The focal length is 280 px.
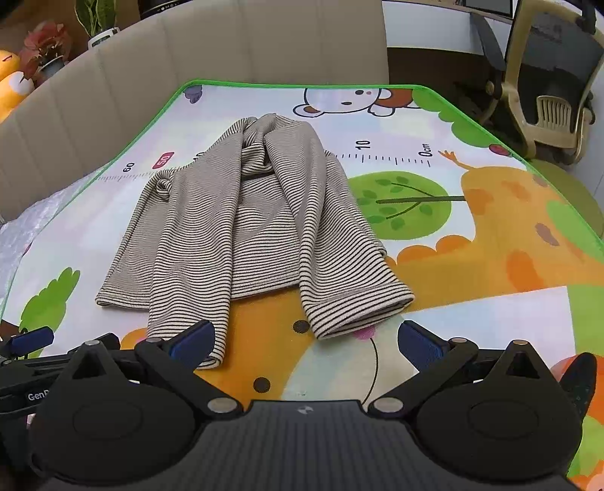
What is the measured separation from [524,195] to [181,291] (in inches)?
17.06

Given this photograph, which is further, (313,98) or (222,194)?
(313,98)

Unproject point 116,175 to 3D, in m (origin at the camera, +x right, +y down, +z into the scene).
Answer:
(-0.409, -0.181, 0.489)

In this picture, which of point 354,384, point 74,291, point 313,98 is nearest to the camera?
point 354,384

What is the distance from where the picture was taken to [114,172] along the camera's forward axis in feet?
1.631

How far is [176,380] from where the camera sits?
64 millimetres

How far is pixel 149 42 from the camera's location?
42.7 centimetres

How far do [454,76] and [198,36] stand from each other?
0.707m

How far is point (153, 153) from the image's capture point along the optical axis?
512 mm

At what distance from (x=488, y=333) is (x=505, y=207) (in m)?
0.178

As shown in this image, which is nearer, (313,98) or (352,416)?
(352,416)

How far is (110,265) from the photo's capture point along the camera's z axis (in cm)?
31.4

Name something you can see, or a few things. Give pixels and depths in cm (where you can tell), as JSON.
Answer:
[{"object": "mat", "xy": [490, 234], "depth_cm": 25.6}, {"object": "office chair", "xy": [547, 76]}]

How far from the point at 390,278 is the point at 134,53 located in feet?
2.345

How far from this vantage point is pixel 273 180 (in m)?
0.352

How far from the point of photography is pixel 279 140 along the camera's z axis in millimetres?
358

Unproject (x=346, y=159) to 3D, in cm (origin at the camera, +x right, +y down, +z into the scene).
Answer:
(5.8, -14.3, 38.7)

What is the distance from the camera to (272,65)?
0.540 m
